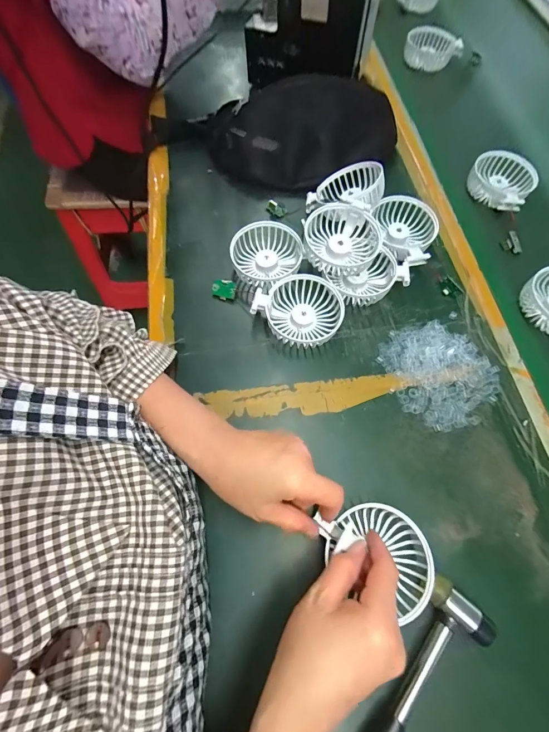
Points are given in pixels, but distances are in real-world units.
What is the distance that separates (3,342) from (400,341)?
1.198 ft

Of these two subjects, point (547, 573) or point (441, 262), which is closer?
point (547, 573)

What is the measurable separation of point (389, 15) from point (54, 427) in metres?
0.97

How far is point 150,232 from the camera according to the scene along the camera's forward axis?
0.44 metres

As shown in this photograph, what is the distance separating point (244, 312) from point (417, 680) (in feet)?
1.25

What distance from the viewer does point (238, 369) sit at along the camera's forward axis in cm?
41.5

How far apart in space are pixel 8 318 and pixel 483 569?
0.43m

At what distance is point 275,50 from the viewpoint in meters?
0.51

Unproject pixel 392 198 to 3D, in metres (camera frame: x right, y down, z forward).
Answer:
(0.159, -0.225, 0.430)

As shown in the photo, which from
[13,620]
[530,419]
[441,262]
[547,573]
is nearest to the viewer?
[13,620]

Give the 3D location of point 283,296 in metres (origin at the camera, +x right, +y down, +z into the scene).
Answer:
(0.012, -0.089, 0.408)

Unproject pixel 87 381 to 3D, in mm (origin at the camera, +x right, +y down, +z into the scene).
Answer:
(-128, 11, 219)

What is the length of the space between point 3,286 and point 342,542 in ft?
1.07

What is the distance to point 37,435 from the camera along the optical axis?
0.18 metres

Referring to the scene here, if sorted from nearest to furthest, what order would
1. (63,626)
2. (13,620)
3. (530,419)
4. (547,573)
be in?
(13,620), (63,626), (547,573), (530,419)

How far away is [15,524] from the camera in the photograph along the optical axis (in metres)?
0.16

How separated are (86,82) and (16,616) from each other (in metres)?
0.81

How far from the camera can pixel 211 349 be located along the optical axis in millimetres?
382

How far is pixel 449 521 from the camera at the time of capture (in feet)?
1.03

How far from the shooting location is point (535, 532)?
30.9 centimetres

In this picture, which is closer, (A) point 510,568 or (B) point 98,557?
(B) point 98,557

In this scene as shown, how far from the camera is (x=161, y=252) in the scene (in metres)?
0.43

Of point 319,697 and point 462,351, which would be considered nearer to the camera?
point 319,697
